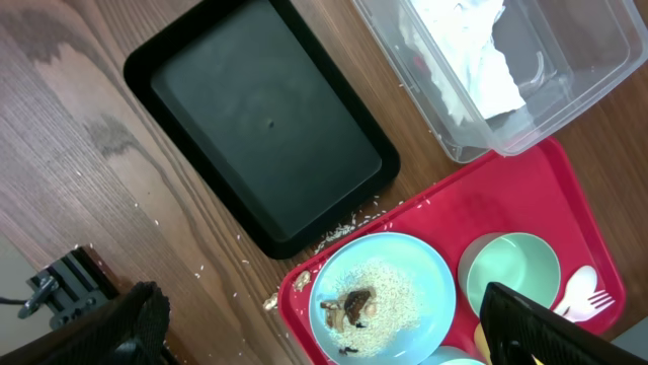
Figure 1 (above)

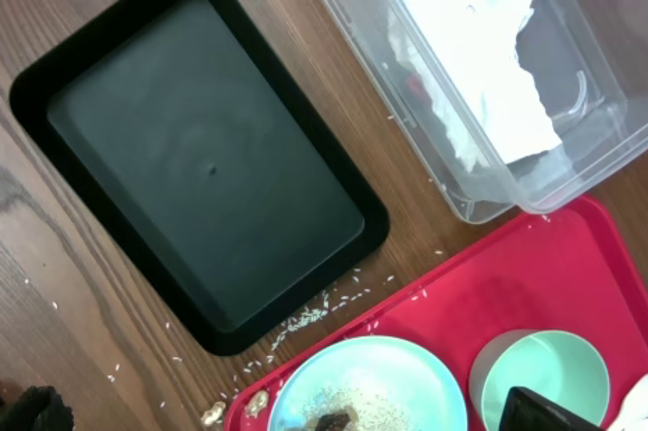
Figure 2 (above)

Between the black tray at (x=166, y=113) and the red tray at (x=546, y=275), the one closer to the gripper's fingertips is the black tray.
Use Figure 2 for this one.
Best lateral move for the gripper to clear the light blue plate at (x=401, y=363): left.
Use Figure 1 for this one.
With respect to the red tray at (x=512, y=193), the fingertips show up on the left side of the frame.
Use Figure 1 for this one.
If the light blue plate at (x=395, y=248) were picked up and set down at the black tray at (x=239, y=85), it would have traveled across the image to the left.
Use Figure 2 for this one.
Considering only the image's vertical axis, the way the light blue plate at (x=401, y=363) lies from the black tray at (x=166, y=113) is down.
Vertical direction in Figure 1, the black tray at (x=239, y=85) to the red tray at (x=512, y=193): down.
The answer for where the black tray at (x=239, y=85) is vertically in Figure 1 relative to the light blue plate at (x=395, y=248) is up.
